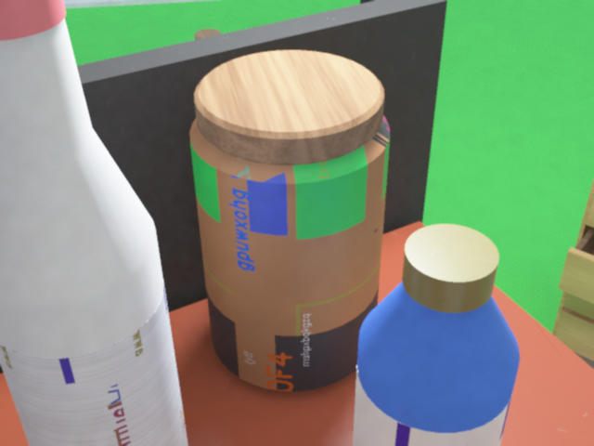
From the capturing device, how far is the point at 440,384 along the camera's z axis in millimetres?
244

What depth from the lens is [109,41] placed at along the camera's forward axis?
8.132 feet

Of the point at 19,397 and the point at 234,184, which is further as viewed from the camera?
the point at 234,184

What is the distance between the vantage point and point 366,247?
0.333m

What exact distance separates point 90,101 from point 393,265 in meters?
0.204

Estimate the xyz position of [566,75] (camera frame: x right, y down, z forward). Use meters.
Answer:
(0.804, -0.439, 2.239)

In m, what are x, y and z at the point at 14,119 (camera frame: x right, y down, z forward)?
(-0.076, -0.028, 0.203)

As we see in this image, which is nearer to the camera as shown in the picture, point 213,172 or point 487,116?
point 213,172

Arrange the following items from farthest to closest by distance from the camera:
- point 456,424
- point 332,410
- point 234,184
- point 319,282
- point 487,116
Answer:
point 487,116
point 332,410
point 319,282
point 234,184
point 456,424

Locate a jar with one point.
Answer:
[290, 213]

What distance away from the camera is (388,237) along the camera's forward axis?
0.474 metres

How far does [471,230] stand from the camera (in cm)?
25.1

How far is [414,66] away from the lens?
0.430 metres

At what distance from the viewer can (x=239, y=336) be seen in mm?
354

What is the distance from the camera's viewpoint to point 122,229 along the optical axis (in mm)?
231

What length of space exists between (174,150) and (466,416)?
7.98 inches

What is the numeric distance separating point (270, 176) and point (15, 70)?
120 millimetres

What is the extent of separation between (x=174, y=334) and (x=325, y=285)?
4.55 inches
